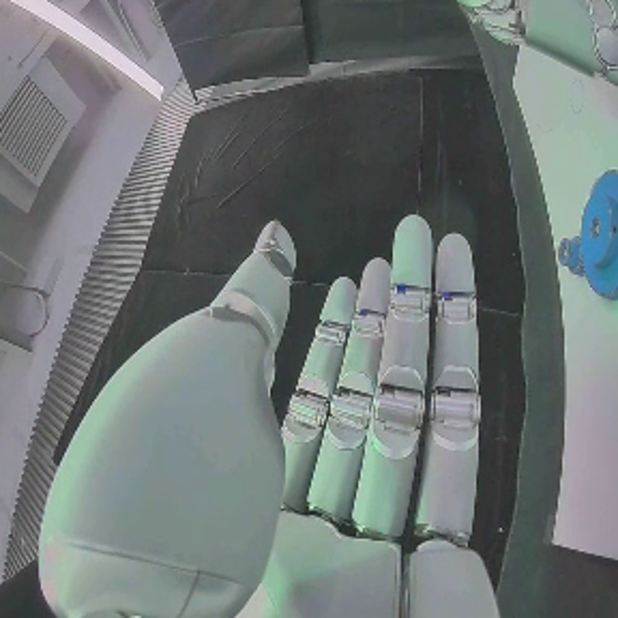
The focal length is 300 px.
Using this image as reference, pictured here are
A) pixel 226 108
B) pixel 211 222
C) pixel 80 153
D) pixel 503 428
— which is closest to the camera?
pixel 503 428

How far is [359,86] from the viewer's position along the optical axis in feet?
3.413

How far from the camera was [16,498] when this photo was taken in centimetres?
88.8

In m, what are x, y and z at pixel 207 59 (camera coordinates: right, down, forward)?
(-0.407, -0.915, 1.091)

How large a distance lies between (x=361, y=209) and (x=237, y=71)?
2.684 ft

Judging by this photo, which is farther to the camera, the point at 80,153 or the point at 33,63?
the point at 80,153

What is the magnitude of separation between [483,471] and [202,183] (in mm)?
1219

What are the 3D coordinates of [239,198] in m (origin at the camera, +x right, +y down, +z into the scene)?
(-0.244, -0.325, 1.014)

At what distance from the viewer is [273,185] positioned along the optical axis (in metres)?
0.979

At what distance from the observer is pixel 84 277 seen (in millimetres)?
1296

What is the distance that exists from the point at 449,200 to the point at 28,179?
7.597 ft

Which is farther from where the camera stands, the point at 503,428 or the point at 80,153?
the point at 80,153

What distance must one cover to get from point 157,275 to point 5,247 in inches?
53.05

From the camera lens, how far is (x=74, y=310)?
4.061ft

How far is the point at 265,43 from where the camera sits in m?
1.034

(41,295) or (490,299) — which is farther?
(41,295)

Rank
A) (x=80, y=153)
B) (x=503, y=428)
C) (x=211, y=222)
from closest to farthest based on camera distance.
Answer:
(x=503, y=428)
(x=211, y=222)
(x=80, y=153)

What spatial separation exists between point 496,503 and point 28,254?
8.100ft

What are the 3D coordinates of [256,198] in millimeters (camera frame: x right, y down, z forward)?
(-175, -311, 985)

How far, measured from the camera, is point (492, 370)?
0.648 m

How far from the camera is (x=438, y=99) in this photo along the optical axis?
3.009 ft

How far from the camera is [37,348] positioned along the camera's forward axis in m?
1.204

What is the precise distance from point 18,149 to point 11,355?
1.107 m
